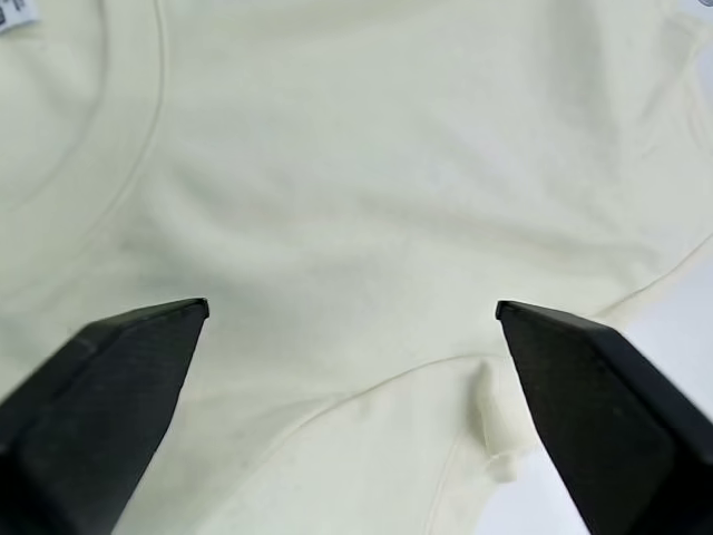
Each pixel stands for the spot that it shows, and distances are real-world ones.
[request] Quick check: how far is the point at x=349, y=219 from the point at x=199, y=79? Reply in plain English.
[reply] The real-world distance between the point at x=349, y=219 and the point at x=199, y=79 is approximately 9.3 centimeters.
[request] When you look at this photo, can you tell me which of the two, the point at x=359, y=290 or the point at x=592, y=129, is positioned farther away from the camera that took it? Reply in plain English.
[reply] Checking the point at x=359, y=290 against the point at x=592, y=129, the farther from the camera turns out to be the point at x=592, y=129.
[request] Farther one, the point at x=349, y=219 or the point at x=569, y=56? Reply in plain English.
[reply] Out of the point at x=349, y=219 and the point at x=569, y=56, the one further from the camera is the point at x=569, y=56.
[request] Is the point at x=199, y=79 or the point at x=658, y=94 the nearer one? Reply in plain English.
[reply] In the depth comparison of the point at x=199, y=79 and the point at x=658, y=94, the closer one is the point at x=199, y=79.
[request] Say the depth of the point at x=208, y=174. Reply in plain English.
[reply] Measured from the camera, the point at x=208, y=174 is 15.3 centimeters away.
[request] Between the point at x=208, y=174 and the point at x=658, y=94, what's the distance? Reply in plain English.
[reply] The straight-line distance between the point at x=208, y=174 and the point at x=658, y=94 is 30.8 centimeters.
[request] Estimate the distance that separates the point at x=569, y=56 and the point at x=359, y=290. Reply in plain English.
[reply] A straight line from the point at x=569, y=56 to the point at x=359, y=290 would be 20.1 centimeters long.
